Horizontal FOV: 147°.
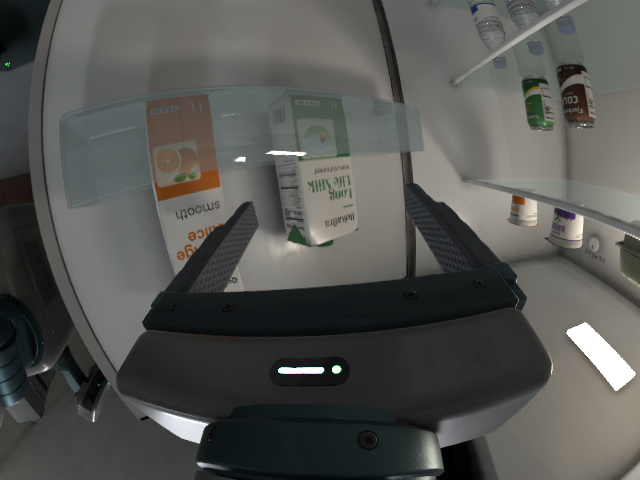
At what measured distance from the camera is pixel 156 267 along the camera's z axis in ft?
0.876

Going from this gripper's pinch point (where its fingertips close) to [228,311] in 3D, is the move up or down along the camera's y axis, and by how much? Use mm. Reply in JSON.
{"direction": "down", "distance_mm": 53}

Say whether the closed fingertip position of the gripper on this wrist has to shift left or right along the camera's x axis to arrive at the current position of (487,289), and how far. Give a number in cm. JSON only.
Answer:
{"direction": "right", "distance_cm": 4.5}

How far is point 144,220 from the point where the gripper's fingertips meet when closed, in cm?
22.6

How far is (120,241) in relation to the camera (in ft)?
0.768

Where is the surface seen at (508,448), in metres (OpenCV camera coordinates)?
(0.211, 0.233, 0.149)

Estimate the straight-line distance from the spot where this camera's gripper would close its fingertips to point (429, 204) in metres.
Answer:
0.085

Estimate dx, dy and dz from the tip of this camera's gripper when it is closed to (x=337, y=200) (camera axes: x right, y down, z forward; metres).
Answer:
(0.015, -0.023, 0.122)

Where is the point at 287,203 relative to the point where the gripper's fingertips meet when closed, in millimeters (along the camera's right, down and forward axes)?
(-51, -19, 121)

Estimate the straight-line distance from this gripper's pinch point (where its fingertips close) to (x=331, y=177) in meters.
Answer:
0.122

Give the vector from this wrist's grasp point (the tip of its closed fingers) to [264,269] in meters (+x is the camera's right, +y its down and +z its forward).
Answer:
(-0.091, 0.074, 0.159)

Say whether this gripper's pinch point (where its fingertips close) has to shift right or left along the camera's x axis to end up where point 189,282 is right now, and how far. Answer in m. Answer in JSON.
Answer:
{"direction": "left", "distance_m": 0.073}

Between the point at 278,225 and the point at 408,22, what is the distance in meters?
0.578

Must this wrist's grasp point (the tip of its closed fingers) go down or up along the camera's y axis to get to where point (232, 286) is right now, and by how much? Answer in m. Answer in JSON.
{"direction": "down", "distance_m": 0.079}

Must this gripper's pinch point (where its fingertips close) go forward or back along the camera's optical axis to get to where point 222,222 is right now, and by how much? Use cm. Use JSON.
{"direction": "forward", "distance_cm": 2.9}

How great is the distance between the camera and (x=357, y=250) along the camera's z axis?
48.2cm

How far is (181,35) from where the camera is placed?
0.723 ft

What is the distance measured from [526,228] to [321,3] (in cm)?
74.0

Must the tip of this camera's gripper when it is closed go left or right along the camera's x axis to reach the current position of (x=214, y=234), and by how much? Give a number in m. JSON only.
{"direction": "left", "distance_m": 0.078}

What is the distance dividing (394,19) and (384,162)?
1.250ft
